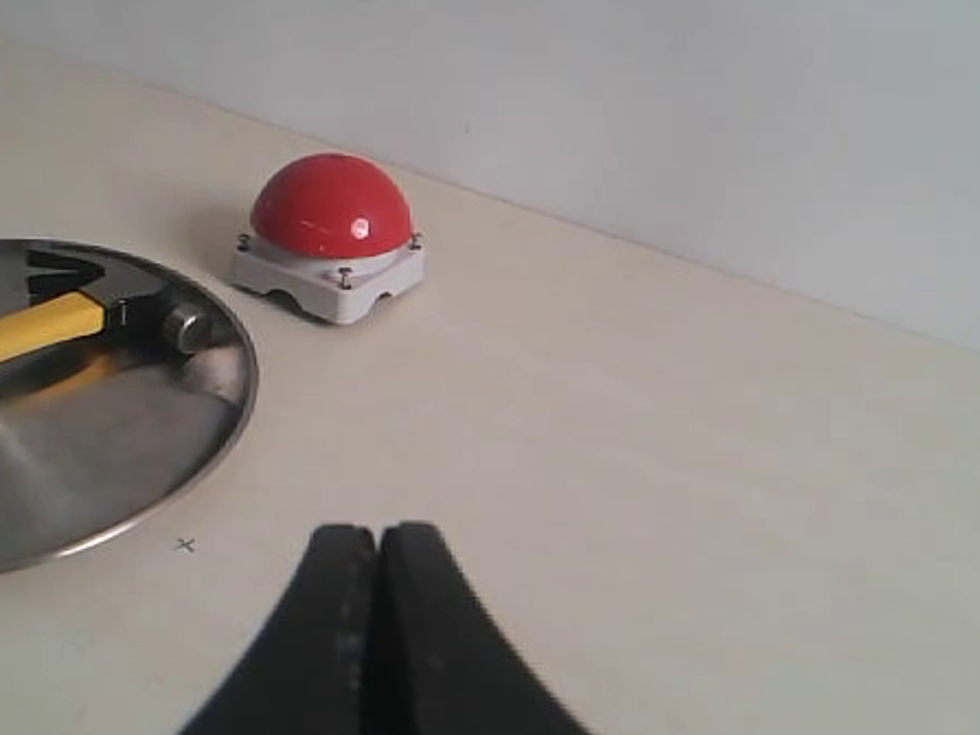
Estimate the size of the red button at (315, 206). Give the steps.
Physical span ≈ 8.5 cm
Opposite edges: (255, 206), (406, 206)
Apparent span = 406 − 255 = 151 px
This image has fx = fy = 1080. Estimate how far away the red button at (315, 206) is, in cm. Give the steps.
Distance = focal length × physical span ÷ apparent span = 1080 × 8.5 ÷ 151 = 60.8 cm
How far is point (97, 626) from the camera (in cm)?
40.8
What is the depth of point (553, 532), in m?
0.470
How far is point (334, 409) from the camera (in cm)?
53.5
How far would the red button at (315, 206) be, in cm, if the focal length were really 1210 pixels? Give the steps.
Distance = focal length × physical span ÷ apparent span = 1210 × 8.5 ÷ 151 = 68.1 cm
